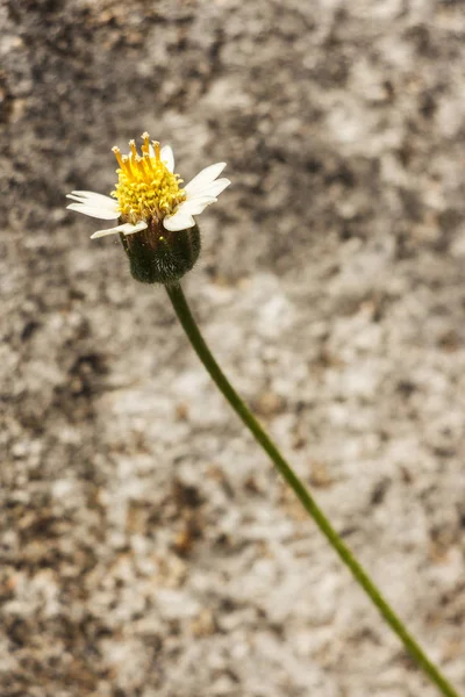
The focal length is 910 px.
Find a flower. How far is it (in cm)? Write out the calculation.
Location: (150, 193)
Edge pixels: (68, 206), (228, 180)
Span in pixels = √((228 - 68)² + (206 - 180)²) = 162 px
Actual span ≈ 1.5 cm
Distance = focal length × actual span / span in pixels = 910 × 1.5 / 162 = 8.4 cm
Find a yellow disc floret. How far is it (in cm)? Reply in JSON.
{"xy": [145, 184], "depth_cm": 8.3}
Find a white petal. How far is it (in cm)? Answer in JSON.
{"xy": [120, 229], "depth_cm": 7.7}
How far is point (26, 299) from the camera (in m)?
0.110
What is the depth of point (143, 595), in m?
0.109
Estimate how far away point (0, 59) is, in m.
0.110
